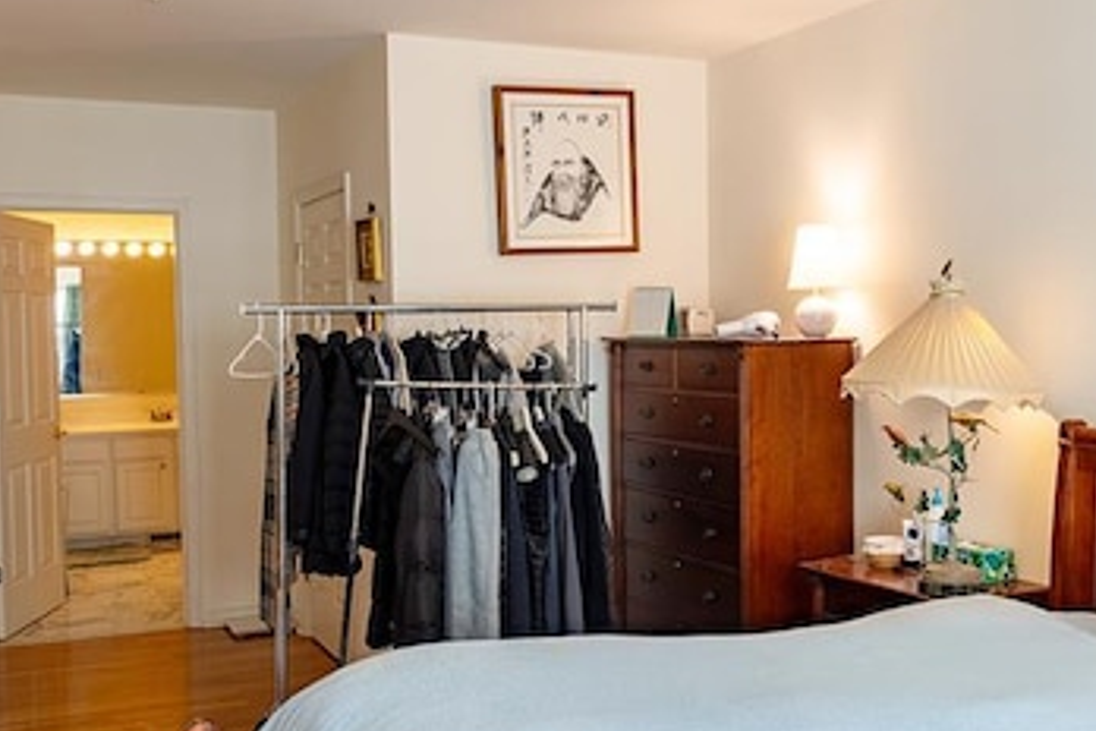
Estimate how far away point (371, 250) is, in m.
5.105
